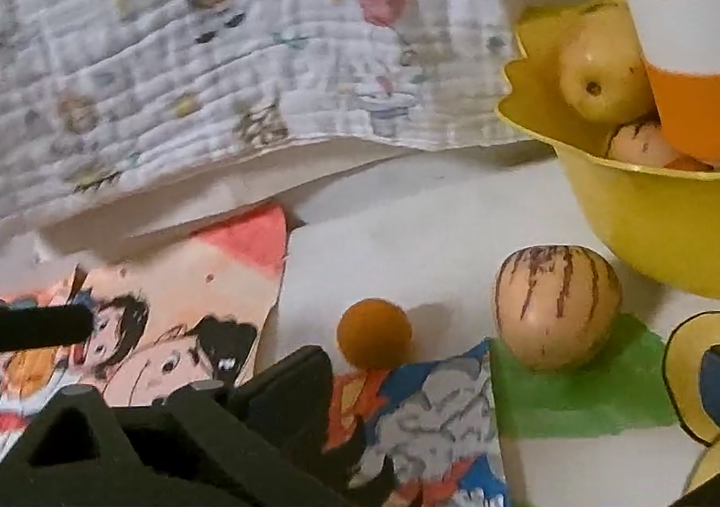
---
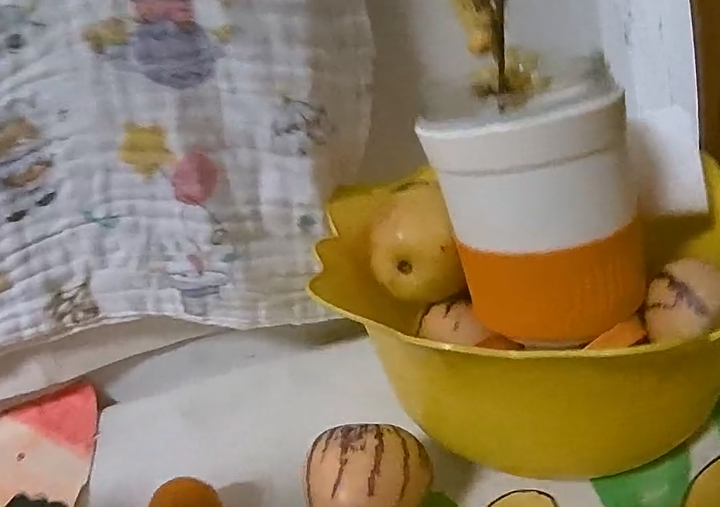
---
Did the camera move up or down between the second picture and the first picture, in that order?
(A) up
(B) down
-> B
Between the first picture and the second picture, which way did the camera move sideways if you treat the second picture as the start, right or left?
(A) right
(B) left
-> B
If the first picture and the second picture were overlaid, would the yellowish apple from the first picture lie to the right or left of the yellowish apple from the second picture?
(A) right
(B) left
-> A
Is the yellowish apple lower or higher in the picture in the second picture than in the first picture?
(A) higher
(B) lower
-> B
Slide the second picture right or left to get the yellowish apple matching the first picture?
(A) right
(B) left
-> A
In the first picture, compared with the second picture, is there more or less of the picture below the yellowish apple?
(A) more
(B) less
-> A
